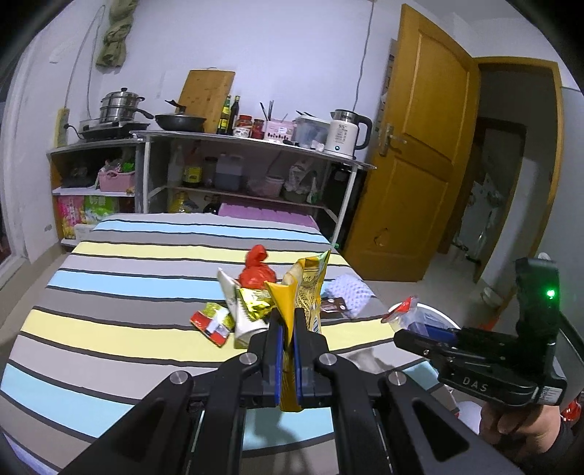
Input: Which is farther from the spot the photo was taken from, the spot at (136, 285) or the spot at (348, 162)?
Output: spot at (348, 162)
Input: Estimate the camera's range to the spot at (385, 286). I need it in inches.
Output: 56.5
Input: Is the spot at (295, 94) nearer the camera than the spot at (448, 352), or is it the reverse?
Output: spot at (448, 352)
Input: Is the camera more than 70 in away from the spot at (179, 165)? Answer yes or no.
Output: No
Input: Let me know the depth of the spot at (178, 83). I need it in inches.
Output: 38.2
